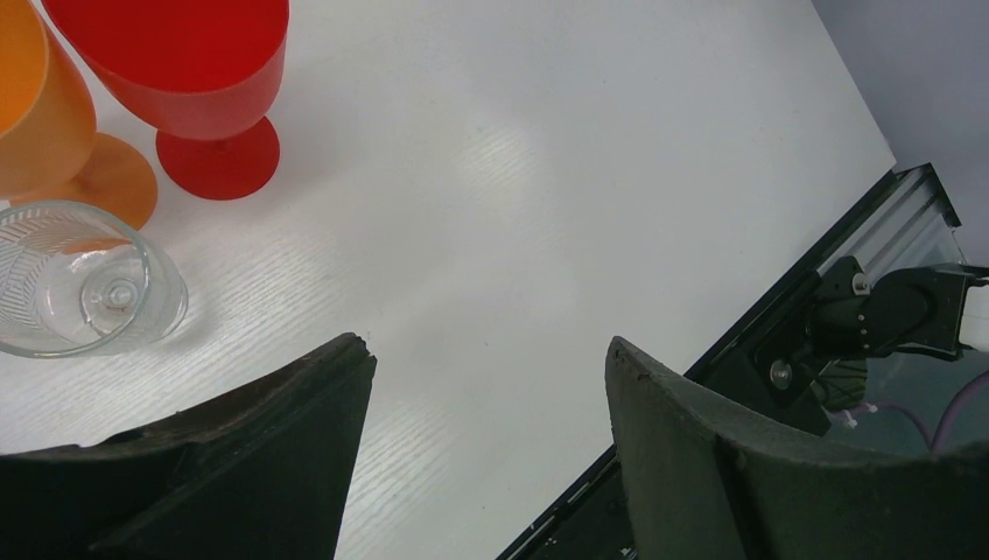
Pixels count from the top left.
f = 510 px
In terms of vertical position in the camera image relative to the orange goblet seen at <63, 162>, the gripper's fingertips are further down.
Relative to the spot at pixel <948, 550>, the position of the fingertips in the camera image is higher.
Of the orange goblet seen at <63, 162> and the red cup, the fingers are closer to the red cup.
